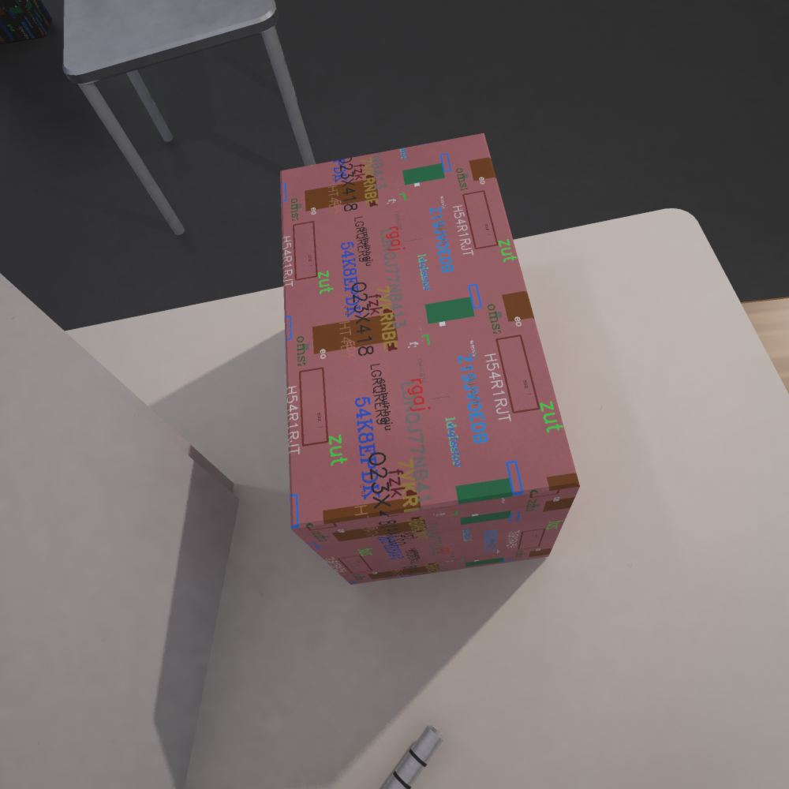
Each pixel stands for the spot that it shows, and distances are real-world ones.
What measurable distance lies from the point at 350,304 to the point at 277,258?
1.380m

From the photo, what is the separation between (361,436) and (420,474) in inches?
0.73

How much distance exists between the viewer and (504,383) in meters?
0.155

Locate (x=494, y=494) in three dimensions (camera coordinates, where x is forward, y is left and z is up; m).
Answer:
(0.142, -0.024, -0.024)

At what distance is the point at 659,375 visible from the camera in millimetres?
235

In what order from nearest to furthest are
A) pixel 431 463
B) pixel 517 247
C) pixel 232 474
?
pixel 431 463 → pixel 232 474 → pixel 517 247

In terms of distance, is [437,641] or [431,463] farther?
[437,641]

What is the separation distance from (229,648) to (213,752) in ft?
0.102

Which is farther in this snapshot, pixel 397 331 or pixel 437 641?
pixel 437 641

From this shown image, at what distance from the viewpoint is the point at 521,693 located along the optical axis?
0.625 ft

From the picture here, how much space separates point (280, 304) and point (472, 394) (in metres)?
0.146

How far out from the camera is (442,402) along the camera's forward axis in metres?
0.155

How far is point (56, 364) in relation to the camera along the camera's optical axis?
0.133 m

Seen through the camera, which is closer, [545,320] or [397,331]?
[397,331]

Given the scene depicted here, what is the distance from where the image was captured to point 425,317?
6.61 inches

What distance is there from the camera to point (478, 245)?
0.177 meters

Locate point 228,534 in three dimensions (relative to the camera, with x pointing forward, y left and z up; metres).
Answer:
(0.223, 0.062, -0.052)

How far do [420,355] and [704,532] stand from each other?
0.123 metres

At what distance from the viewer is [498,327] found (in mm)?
163

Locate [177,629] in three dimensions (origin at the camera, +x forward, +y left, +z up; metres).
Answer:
(0.186, 0.067, -0.073)

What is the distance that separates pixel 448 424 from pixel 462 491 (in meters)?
0.018

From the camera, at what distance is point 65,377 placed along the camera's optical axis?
135 millimetres

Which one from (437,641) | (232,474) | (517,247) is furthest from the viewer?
(517,247)
